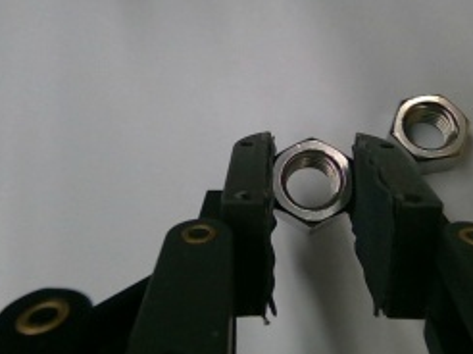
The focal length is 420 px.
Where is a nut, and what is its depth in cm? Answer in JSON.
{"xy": [431, 110], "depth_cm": 12.3}
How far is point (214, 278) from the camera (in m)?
0.058
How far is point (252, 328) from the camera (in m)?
0.114
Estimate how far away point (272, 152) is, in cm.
9.7
